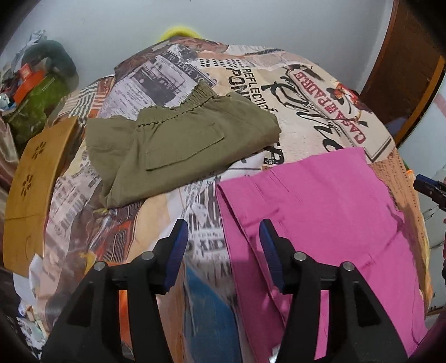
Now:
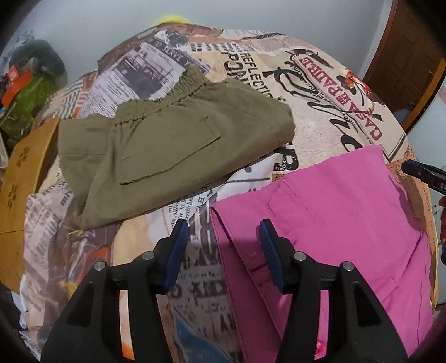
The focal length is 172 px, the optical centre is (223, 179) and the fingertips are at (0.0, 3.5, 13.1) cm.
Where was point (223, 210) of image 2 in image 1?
[225, 187]
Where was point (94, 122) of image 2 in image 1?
[118, 123]
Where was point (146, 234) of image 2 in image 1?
[166, 208]
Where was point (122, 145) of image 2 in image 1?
[145, 141]
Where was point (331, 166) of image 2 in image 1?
[312, 162]
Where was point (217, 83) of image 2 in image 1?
[222, 97]
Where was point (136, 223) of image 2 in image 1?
[157, 200]
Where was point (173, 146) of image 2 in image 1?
[188, 143]
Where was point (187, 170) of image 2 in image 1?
[199, 160]
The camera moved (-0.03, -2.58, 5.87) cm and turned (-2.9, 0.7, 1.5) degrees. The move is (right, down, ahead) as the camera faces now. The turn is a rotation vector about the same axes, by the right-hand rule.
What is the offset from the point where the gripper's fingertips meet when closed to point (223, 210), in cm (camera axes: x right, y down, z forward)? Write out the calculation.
Same point in image 1: (225, 187)
Lens distortion: small
With the camera's turn undone = (225, 187) rotated by (2.9, -0.7, -1.5) degrees = (223, 178)
Shift in y = 178 − 210 = -32 px
Pixels from centre = 178 − 179 = -1 px
Depth = (focal length × move down − pixels from centre × move ahead) / shift = (172 × (-2.58) − (-1) × 5.87) / (-32) = (-443.76 − (-5.87)) / (-32) = -437.89 / (-32) = 13.7 cm
Right of the camera = (x − centre x) × depth / focal length = (223 − 223) × 13.7 / 172 = 0.0 cm
Down from the camera = (y − centre y) × depth / focal length = (210 − 179) × 13.7 / 172 = 2.5 cm
From the fingertips = (right, down, depth) − fingertips = (0.0, 2.5, 13.7) − (0.0, 3.5, 13.1) = (0.0, -1.0, 0.6) cm
Between the fingers? maybe
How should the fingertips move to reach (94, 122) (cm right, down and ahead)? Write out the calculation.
Same point in image 1: (118, 123)
Lens distortion: too large to triangulate
Estimated depth ≈ 21.3 cm
Right of the camera ≈ -21.5 cm
Down from the camera ≈ -9.5 cm
From the fingertips = (right, down, depth) − fingertips = (-21.5, -9.5, 21.3) − (0.0, 3.5, 13.1) = (-21.5, -13.0, 8.2) cm
Between the fingers? no
